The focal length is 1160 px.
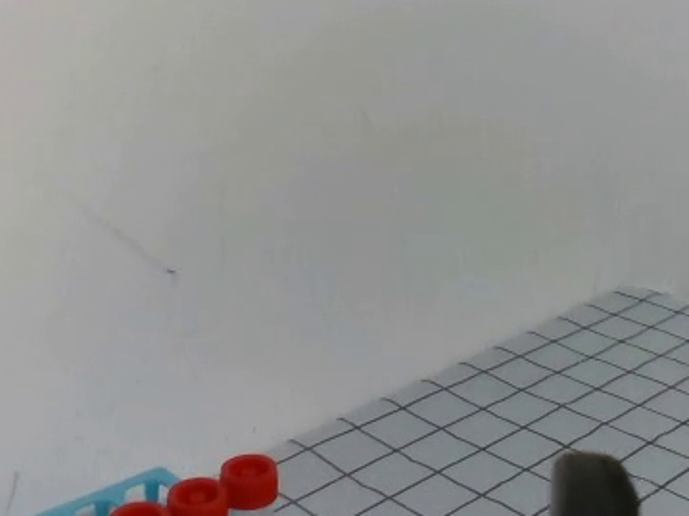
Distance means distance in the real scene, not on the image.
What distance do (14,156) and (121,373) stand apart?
153 millimetres

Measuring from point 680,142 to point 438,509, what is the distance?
20.10 inches

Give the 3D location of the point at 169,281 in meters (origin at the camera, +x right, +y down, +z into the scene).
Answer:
(-0.104, 0.014, 0.711)

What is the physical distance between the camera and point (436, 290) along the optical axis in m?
0.899

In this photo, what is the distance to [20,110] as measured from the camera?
614mm

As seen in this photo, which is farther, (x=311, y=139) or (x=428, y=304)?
(x=428, y=304)

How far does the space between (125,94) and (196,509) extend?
0.778 feet

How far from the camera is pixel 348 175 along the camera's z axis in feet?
2.613

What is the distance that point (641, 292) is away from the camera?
1.142 metres

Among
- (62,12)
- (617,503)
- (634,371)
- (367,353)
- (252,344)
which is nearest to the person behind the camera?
(617,503)

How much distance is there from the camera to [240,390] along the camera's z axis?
2.551 ft

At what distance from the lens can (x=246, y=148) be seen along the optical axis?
2.382 feet

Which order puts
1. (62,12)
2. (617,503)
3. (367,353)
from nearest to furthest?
(617,503), (62,12), (367,353)

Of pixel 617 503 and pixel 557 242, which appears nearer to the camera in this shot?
pixel 617 503

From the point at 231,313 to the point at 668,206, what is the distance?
0.545 m

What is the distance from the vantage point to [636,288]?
1.126 metres

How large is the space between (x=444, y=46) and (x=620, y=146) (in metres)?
0.273

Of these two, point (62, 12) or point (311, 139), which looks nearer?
point (62, 12)

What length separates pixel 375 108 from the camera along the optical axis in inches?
31.37

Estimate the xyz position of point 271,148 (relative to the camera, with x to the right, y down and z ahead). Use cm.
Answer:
(-4.6, -6.9, 74.0)

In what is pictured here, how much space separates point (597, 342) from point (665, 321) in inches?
3.56

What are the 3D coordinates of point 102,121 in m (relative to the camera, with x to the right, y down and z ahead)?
(-0.130, -0.074, 0.650)

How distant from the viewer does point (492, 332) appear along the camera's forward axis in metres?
0.969
